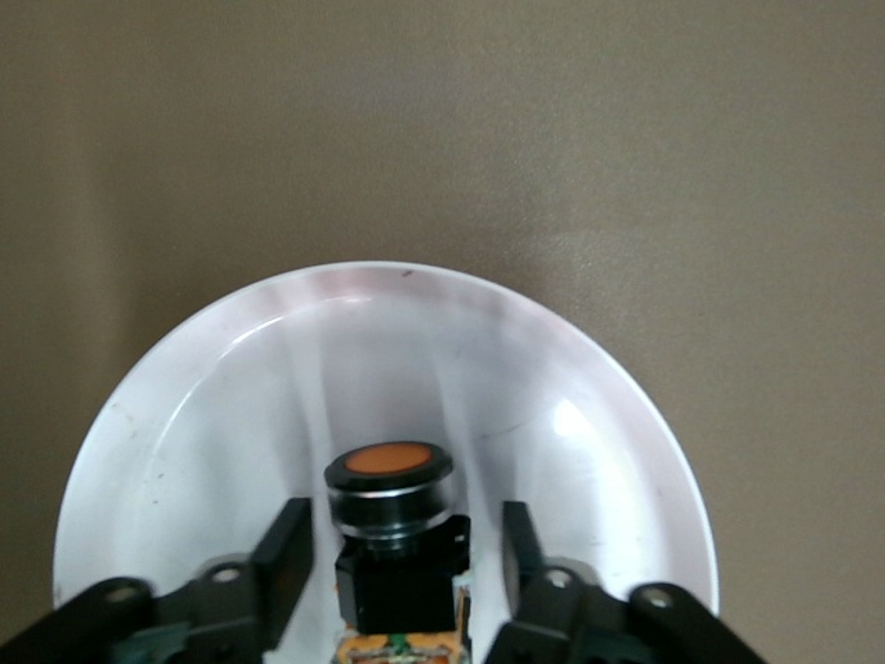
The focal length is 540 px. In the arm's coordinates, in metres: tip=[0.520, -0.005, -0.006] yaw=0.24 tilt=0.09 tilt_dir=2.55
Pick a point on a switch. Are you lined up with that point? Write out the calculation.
Switch: pixel (403, 555)
Where the gripper would land: (410, 529)
Offset right in the image ≈ 0.002 m
Offset up in the image ≈ 0.006 m (as if seen from straight overhead; perspective puts the point's pixel below the landing spot)
Image right, in the arm's axes = (cos(yaw), sin(yaw)) = (cos(0.24), sin(0.24)) = (0.971, 0.238)
Image up, in the arm's axes = (-sin(yaw), cos(yaw)) = (-0.238, 0.971)
Move = offset right × image right + offset up × image up = 0.002 × (0.971, 0.238) + 0.006 × (-0.238, 0.971) = (0.001, 0.006) m
New position = tip + move = (0.520, -0.005) + (0.001, 0.006) = (0.521, 0.001) m
Length of the move = √(0.001² + 0.006²) = 0.006 m
Lined up (within 0.02 m)? 0.006 < 0.02, so yes
